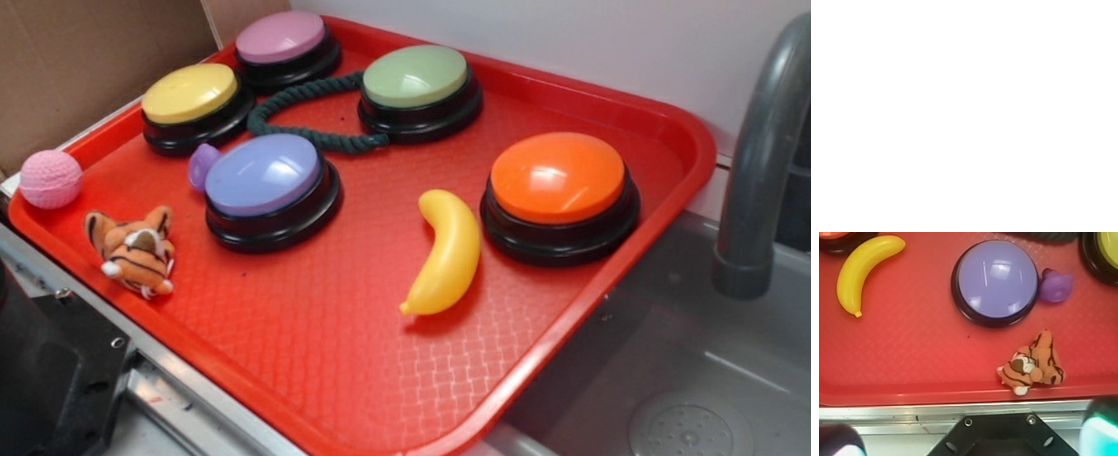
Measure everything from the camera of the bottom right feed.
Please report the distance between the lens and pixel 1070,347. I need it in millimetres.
282mm.
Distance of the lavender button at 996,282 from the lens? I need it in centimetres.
24.9cm.
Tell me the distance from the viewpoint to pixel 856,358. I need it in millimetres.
283mm.
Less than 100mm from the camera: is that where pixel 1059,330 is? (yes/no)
No.
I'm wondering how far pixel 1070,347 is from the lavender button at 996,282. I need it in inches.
4.0in.
